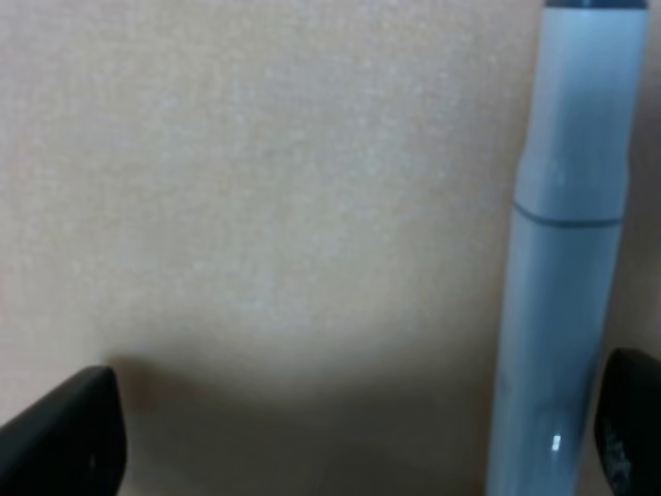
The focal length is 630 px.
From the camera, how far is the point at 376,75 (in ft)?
0.37

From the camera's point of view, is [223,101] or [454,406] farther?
[454,406]

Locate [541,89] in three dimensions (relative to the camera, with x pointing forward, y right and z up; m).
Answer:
(0.101, 0.034, 0.025)

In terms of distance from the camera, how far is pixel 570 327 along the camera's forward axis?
107 millimetres

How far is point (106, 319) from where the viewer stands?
5.05 inches

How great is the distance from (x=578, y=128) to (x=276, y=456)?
9.1 cm

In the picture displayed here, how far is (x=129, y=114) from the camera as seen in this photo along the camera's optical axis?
0.11 m

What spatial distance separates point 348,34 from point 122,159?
47 millimetres

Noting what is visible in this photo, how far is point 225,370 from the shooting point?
0.13 meters

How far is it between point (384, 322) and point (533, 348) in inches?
1.25

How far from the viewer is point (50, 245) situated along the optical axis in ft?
0.40

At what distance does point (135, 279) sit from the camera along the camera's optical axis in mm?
125

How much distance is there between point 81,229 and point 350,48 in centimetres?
6.1

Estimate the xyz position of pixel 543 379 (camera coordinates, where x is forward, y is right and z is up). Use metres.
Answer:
(0.110, 0.037, -0.024)

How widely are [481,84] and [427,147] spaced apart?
0.048ft

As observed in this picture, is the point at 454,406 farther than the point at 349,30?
Yes

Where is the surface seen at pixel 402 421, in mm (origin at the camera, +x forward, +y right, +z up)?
(135, 16, -38)

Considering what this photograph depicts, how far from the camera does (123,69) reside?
111 mm

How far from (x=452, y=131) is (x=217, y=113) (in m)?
0.04

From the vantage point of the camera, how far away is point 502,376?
117mm

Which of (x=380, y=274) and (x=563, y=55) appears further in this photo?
(x=380, y=274)
